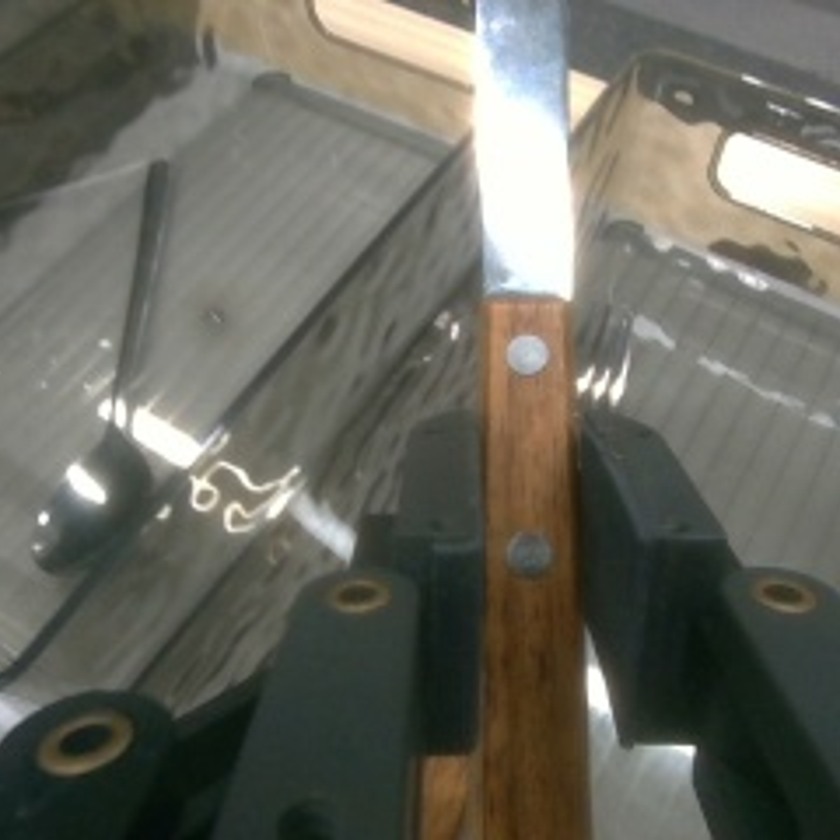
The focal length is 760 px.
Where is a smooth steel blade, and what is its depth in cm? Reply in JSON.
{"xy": [519, 113], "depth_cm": 10.2}
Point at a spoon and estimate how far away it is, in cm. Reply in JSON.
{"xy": [103, 488], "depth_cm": 24.8}
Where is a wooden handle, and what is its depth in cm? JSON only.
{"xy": [530, 778], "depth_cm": 7.9}
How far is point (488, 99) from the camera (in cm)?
10.3
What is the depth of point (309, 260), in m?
0.301
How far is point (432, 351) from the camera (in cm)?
20.5
